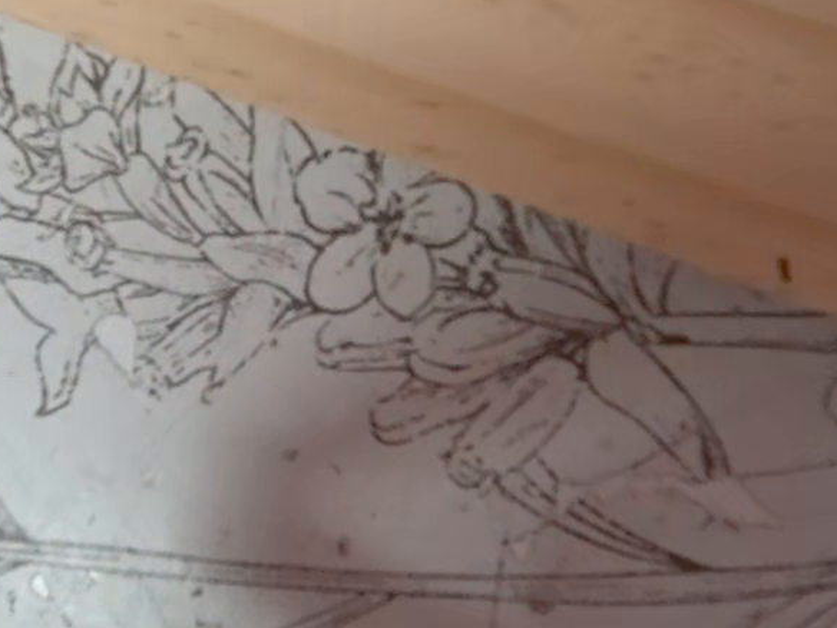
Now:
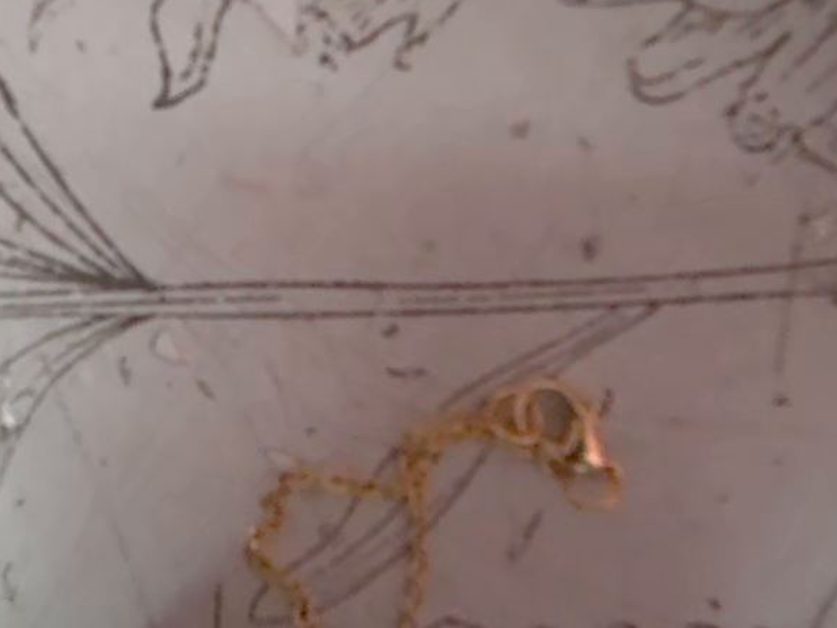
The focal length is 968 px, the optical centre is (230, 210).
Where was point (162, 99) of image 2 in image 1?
[41, 410]
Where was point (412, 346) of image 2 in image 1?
[212, 605]
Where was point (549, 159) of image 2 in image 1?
[312, 478]
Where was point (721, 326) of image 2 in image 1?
[444, 616]
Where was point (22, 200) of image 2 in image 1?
out of view
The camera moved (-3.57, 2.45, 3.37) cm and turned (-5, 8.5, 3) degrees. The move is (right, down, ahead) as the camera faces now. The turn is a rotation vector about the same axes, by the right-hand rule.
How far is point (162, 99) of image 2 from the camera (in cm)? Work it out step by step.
Match in image 1: (41, 410)
Lens distortion: small, but non-square pixels can throw off triangulation
Depth by eye ~ 8.9 cm
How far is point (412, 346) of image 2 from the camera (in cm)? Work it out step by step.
Match in image 1: (212, 605)
Lens distortion: small, but non-square pixels can throw off triangulation
Depth by eye ~ 9.2 cm
